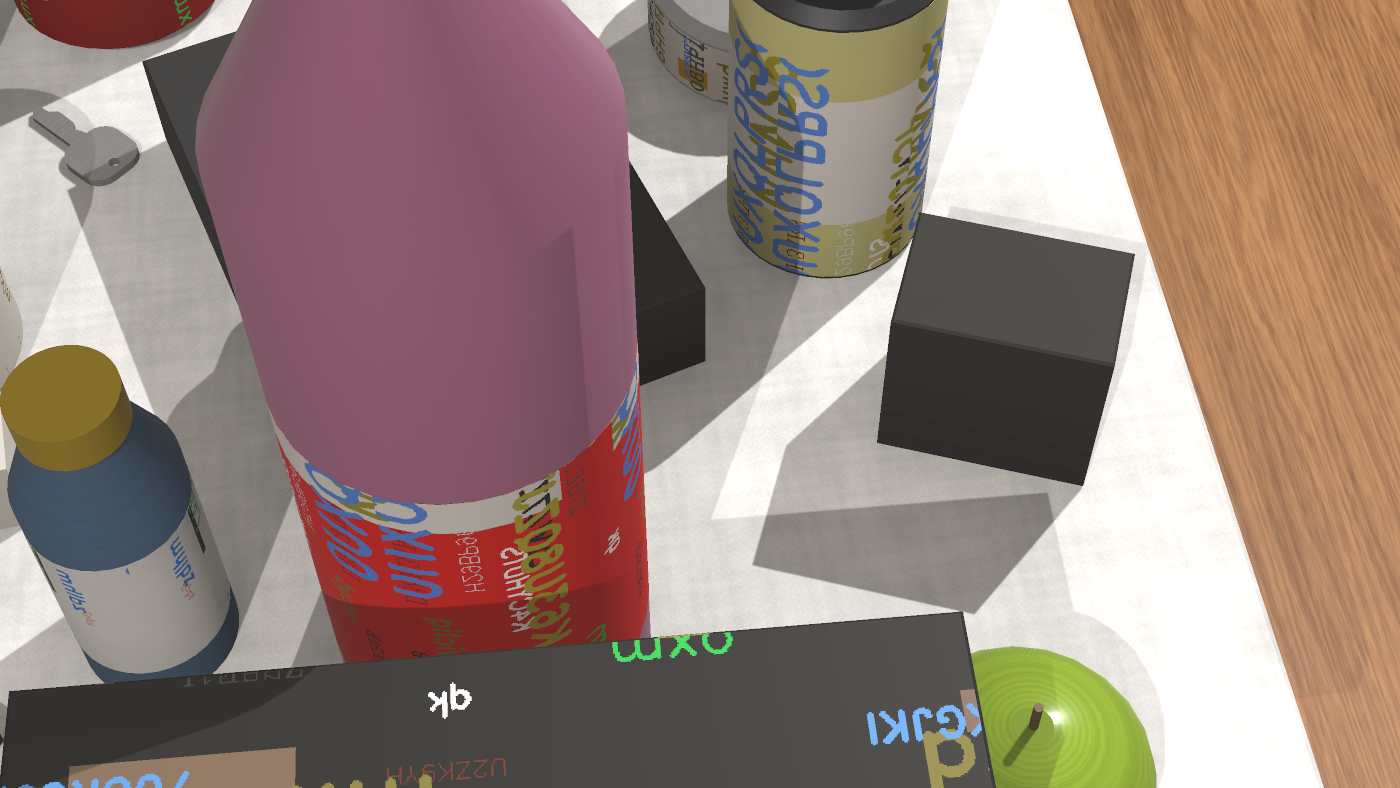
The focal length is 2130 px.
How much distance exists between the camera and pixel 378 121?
1.297 feet

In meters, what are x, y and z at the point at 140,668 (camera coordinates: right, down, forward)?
(-0.159, 0.078, 0.604)

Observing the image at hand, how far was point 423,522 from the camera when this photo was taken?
1.576ft

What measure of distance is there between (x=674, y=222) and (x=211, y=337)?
0.519 ft

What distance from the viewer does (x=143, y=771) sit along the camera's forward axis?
1.401 feet

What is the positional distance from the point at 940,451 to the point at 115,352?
0.879 ft

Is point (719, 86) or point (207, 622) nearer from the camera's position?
point (207, 622)

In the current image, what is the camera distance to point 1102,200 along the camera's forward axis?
72.7 centimetres

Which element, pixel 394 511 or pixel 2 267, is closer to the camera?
pixel 394 511

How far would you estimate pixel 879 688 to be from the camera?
43.7 cm

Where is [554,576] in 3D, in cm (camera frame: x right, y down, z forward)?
(-3.5, 4.4, 51.3)

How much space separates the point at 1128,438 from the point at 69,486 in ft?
1.06

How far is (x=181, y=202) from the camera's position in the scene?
728 millimetres

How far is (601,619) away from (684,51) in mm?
262

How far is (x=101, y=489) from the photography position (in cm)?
54.3

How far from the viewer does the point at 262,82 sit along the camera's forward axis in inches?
15.89

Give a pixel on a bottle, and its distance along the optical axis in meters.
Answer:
(115, 521), 0.549 meters

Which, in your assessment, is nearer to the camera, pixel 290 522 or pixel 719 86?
pixel 290 522
